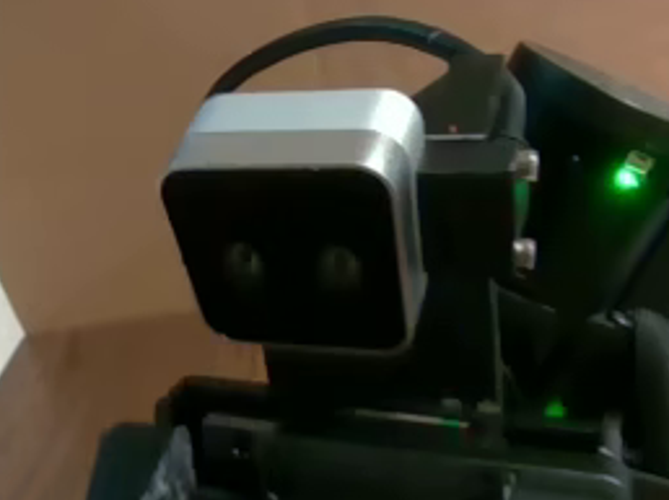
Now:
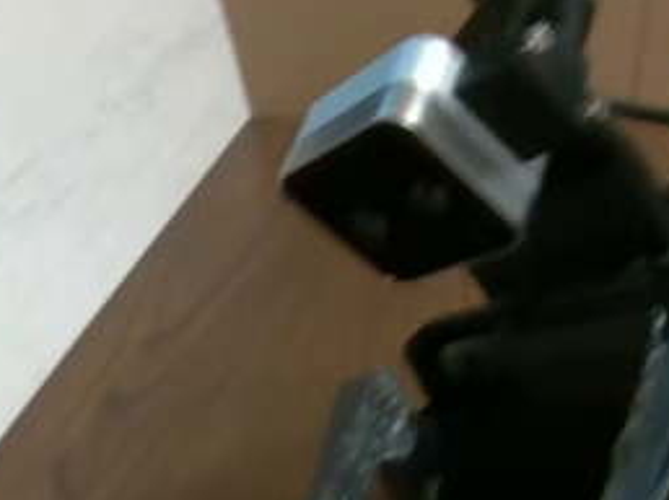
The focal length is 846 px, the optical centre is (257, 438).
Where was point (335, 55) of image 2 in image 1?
[92, 273]
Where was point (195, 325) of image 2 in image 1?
out of view
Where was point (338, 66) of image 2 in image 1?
[96, 281]
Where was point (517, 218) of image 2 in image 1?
moved
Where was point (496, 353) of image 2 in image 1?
moved
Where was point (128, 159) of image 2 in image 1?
out of view
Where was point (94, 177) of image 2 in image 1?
out of view
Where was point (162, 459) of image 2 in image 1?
out of view
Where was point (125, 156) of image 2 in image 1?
out of view
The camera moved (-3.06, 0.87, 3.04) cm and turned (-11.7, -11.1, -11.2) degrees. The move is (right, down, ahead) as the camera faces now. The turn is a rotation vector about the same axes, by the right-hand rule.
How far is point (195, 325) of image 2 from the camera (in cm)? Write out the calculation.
Match in image 1: out of view, so can't triangulate
Estimated depth ≈ 72.7 cm
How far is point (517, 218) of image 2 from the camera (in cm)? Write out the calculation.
Match in image 1: it moved, so can't triangulate
Estimated depth ≈ 17.0 cm
